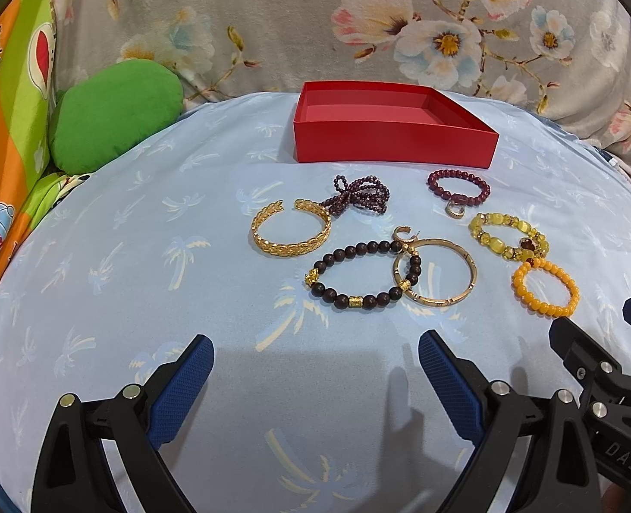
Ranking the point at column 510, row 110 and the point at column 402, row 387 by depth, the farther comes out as the point at column 510, row 110.
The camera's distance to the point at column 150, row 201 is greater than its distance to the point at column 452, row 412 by 171 mm.
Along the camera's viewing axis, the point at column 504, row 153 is 304 mm out.
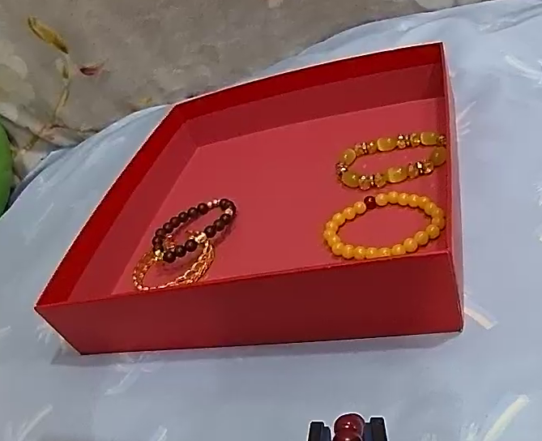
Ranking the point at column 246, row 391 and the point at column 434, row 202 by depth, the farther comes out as the point at column 434, row 202.
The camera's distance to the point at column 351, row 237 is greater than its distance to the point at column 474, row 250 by 43 mm.
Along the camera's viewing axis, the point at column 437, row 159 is 306 mm out.
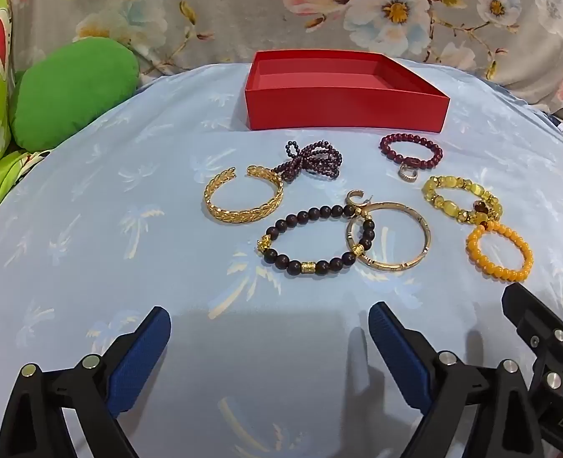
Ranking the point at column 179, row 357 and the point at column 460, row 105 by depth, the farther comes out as the point at column 460, row 105.
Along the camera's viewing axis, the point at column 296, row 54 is 381 mm out.
